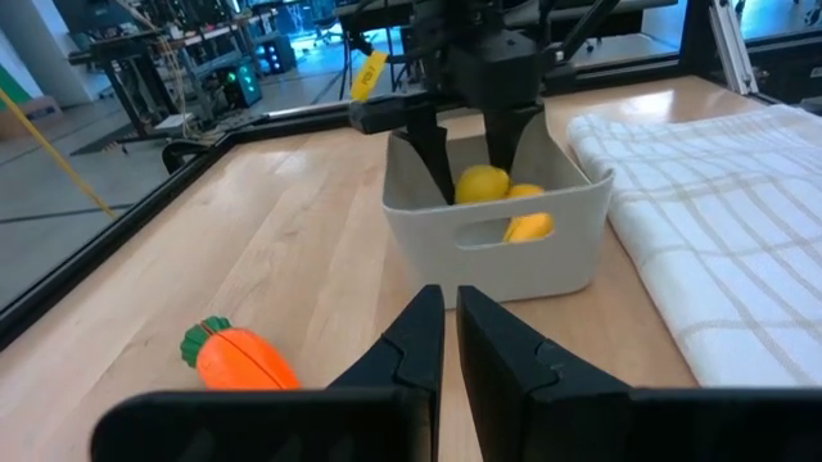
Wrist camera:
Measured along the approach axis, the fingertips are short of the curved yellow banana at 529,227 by thirteen centimetres.
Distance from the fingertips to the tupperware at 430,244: thirteen centimetres.
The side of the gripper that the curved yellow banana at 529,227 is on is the right.
